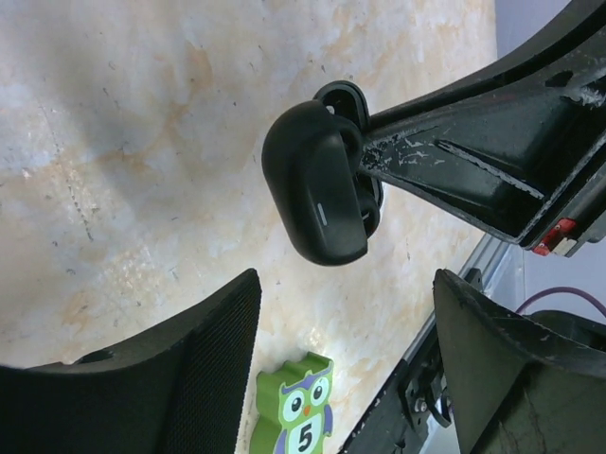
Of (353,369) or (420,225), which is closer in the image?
(353,369)

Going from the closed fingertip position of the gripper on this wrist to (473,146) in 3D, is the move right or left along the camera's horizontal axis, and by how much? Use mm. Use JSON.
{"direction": "right", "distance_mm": 51}

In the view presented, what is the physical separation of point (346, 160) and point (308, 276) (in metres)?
0.137

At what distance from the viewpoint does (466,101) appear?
14.8cm

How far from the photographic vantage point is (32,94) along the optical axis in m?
0.147

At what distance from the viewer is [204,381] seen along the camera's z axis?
92mm

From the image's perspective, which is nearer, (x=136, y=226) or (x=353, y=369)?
(x=136, y=226)

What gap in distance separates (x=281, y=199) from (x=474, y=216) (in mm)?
83

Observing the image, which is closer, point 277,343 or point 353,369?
point 277,343

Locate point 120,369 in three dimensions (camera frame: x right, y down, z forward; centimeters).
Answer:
(-2.7, 2.1, 6.4)

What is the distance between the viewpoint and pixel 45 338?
157mm

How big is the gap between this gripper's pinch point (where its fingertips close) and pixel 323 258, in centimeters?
1.3

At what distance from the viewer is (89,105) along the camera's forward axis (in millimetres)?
160

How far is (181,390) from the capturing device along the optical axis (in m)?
0.079

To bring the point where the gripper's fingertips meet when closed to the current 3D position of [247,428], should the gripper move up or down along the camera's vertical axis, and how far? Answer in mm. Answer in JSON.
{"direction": "down", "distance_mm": 95}

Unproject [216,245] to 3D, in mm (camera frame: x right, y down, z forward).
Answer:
(-42, 9, 207)

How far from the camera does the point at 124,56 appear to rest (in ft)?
0.547

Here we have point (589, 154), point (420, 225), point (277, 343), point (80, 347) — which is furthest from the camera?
point (420, 225)

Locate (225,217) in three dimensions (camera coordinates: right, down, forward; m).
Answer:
(-0.038, -0.005, 0.210)

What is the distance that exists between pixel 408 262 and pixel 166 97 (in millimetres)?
251

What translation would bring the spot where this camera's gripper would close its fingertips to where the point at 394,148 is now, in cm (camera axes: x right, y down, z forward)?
(1.9, -5.0, 0.9)

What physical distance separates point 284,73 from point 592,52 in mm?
150

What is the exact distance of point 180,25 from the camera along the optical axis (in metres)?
0.182

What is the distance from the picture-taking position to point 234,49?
0.665 ft

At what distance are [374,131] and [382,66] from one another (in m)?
0.166

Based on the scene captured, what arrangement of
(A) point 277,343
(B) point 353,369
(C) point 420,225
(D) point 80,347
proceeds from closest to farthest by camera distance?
(D) point 80,347
(A) point 277,343
(B) point 353,369
(C) point 420,225
